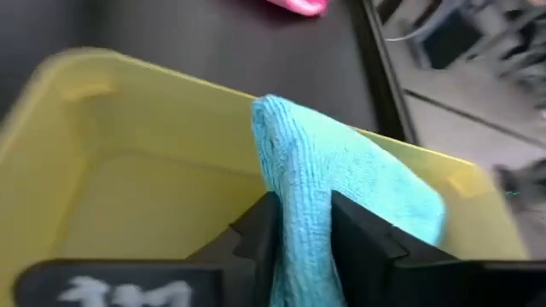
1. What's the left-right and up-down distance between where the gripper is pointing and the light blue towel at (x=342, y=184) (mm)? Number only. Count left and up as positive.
(-16, 7)
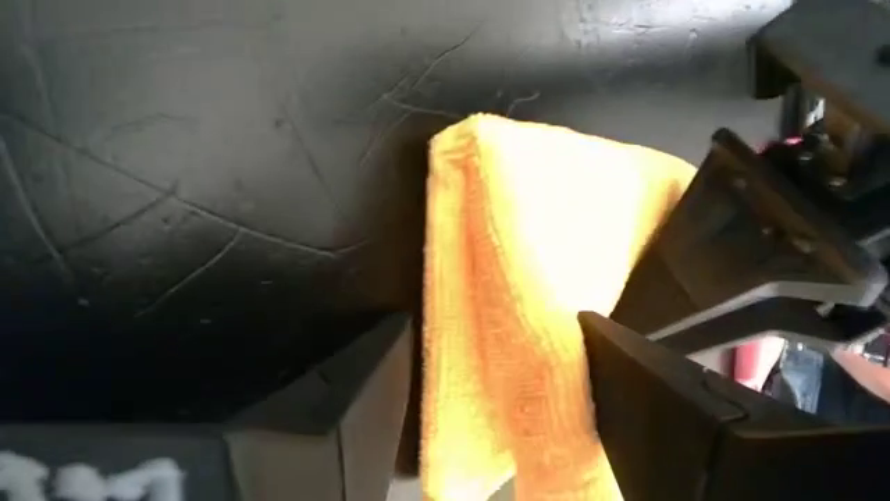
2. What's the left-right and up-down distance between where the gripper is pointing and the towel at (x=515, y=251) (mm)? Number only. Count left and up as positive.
(-4, 21)
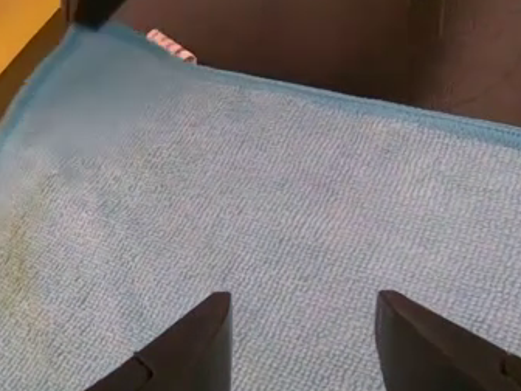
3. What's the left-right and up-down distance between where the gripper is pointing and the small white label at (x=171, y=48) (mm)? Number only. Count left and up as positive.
(57, 55)
